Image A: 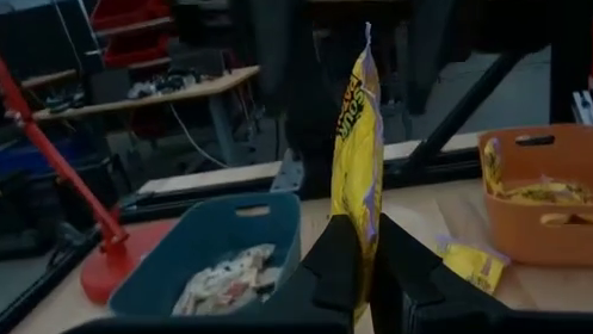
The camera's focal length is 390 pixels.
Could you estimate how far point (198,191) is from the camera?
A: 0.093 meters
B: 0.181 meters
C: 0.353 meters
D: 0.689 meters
D
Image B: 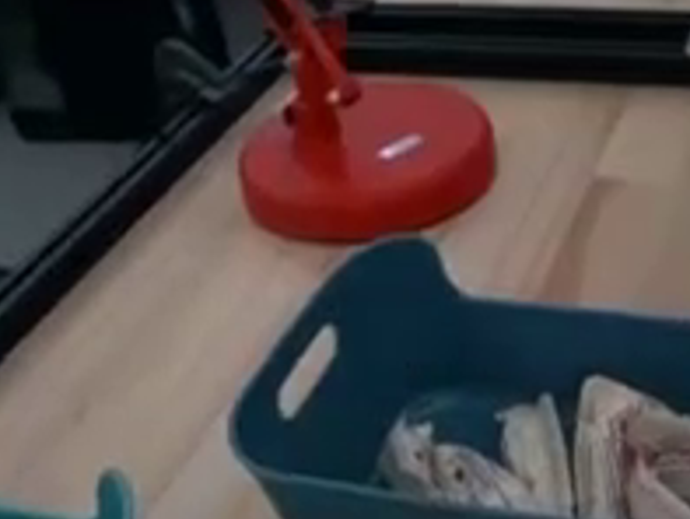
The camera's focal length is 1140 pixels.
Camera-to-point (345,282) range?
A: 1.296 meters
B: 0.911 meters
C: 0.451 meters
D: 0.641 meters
C
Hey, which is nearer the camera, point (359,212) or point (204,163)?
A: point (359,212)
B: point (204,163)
A
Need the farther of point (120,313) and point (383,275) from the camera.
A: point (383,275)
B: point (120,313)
B
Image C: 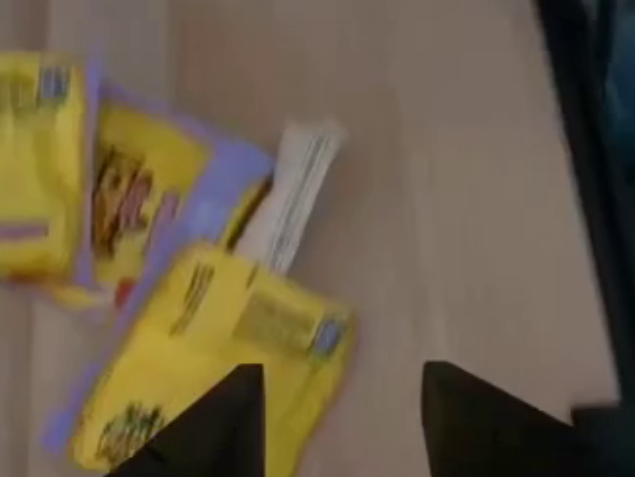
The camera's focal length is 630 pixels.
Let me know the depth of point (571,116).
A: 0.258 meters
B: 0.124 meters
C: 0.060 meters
A
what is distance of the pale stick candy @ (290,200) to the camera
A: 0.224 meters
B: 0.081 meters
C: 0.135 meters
A
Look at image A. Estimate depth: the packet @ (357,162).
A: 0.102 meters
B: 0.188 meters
A
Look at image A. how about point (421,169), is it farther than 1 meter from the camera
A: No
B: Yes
A
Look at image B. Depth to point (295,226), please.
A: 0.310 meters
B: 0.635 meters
B
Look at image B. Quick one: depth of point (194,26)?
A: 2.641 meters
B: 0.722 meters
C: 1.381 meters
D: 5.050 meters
A
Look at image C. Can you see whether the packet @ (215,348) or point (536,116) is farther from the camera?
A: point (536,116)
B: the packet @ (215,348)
A
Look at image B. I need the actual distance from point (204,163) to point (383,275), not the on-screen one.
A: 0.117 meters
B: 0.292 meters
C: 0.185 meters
B
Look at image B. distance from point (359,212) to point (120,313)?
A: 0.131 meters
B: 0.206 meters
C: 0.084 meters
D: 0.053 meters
A
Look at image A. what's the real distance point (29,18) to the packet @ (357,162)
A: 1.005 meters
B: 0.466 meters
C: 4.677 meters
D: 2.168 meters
C
